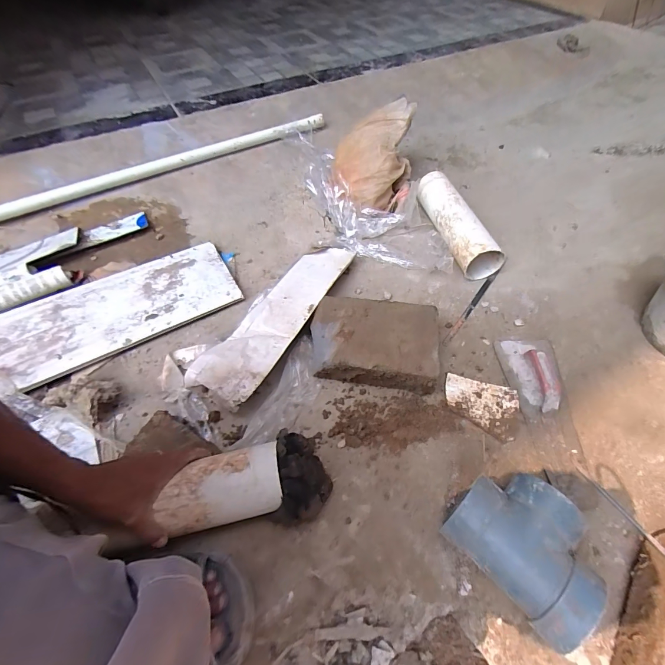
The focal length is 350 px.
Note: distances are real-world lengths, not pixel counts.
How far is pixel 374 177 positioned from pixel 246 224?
352 millimetres

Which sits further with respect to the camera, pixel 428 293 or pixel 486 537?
pixel 428 293

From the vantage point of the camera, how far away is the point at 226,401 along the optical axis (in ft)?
1.854

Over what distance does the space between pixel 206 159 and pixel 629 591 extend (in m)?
1.232

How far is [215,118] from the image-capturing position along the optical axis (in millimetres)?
1114

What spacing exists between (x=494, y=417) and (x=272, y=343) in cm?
39.6

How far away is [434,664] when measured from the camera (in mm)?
528

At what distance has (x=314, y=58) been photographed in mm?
1350

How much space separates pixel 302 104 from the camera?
1152mm

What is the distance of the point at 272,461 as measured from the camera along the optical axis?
1.561 ft

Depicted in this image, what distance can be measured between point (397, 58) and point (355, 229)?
1.019 metres

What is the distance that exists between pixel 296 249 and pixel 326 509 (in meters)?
0.575

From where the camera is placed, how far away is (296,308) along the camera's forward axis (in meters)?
0.672

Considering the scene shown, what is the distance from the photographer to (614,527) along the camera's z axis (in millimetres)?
460

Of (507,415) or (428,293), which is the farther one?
(428,293)

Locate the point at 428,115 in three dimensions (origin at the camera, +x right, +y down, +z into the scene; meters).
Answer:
(0.355, -0.791, 1.192)

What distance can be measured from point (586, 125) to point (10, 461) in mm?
1670

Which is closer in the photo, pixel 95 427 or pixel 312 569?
pixel 312 569

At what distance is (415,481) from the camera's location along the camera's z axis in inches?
20.60

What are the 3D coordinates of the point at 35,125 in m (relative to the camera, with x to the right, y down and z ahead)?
(-0.900, -0.638, 1.121)

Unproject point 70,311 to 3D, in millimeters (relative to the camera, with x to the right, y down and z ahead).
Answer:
(-521, -45, 748)

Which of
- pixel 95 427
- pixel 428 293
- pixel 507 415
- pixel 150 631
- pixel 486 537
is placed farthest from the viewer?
pixel 428 293

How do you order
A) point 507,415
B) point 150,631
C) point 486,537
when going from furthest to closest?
point 507,415 > point 486,537 > point 150,631
